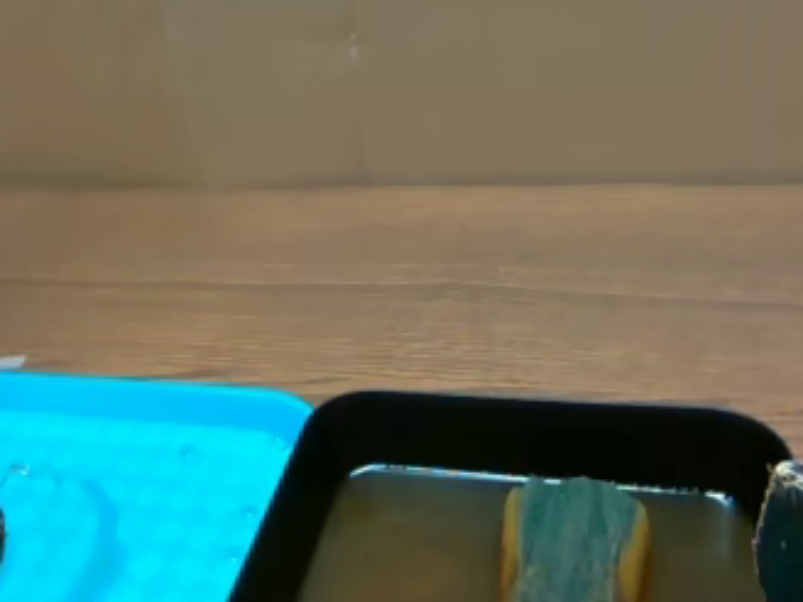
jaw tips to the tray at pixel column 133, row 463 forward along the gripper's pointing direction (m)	0.22
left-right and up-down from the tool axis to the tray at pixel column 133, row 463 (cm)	left by 12, then down by 19
